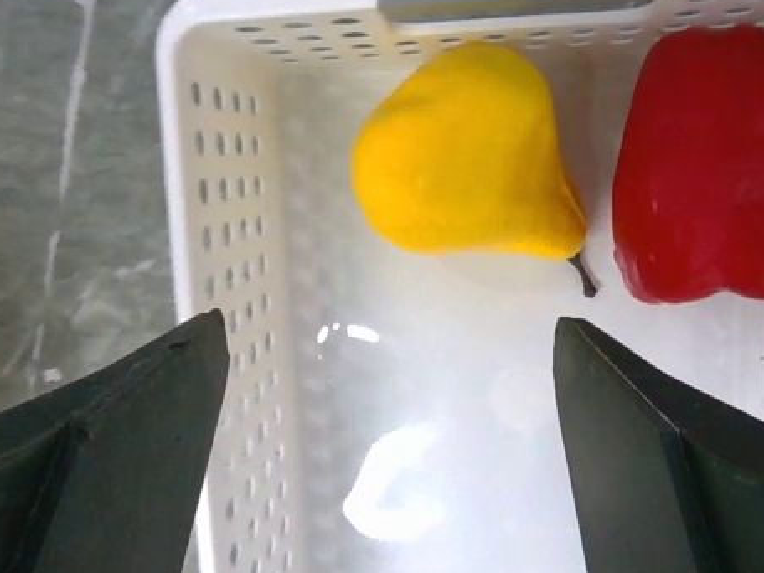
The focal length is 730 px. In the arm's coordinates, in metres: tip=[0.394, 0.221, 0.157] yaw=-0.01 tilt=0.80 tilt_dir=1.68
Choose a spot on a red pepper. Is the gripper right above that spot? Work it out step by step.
Red pepper: pixel (727, 183)
Going straight down, the gripper lands at: (449, 257)
Gap right in the picture: about 0.088 m
Gap up in the picture: about 0.029 m
Picture right, in the arm's axes = (cos(yaw), sin(yaw)) = (cos(-0.01), sin(-0.01)) = (1.000, -0.010)
Picture up, in the arm's axes = (-sin(yaw), cos(yaw)) = (0.010, 1.000)
Move = gap right * picture right + gap up * picture up = 0.088 * (1.000, -0.010) + 0.029 * (0.010, 1.000) = (0.088, 0.028) m
Goal = tip + move = (0.394, 0.221) + (0.088, 0.028) = (0.482, 0.249) m
Length of the move = sqrt(0.088^2 + 0.028^2) = 0.092 m
Lined up (within 0.02 m)? 0.092 >= 0.02, so no
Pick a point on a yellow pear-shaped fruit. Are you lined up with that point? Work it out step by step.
Yellow pear-shaped fruit: pixel (461, 185)
Going straight down, the gripper lands at: (449, 257)
Gap right in the picture: about 0.010 m
Gap up in the picture: about 0.029 m
Picture right, in the arm's axes = (cos(yaw), sin(yaw)) = (cos(-0.01), sin(-0.01)) = (1.000, -0.010)
Picture up, in the arm's axes = (-sin(yaw), cos(yaw)) = (0.010, 1.000)
Move = gap right * picture right + gap up * picture up = 0.010 * (1.000, -0.010) + 0.029 * (0.010, 1.000) = (0.010, 0.029) m
Goal = tip + move = (0.394, 0.221) + (0.010, 0.029) = (0.404, 0.250) m
Length of the move = sqrt(0.010^2 + 0.029^2) = 0.031 m
Lined up (within 0.02 m)? 0.031 >= 0.02, so no
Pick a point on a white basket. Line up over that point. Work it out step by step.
White basket: pixel (387, 526)
Going straight down, the gripper lands at: (449, 257)
Gap right in the picture: about -0.026 m
Gap up in the picture: about -0.114 m
Picture right, in the arm's axes = (cos(yaw), sin(yaw)) = (cos(-0.01), sin(-0.01)) = (1.000, -0.010)
Picture up, in the arm's axes = (-sin(yaw), cos(yaw)) = (0.010, 1.000)
Move = gap right * picture right + gap up * picture up = -0.026 * (1.000, -0.010) + (-0.114) * (0.010, 1.000) = (-0.027, -0.114) m
Goal = tip + move = (0.394, 0.221) + (-0.027, -0.114) = (0.367, 0.107) m
Length of the move = sqrt((-0.027)^2 + (-0.114)^2) = 0.117 m
Lined up before moving (within 0.02 m)? 0.117 >= 0.02, so no
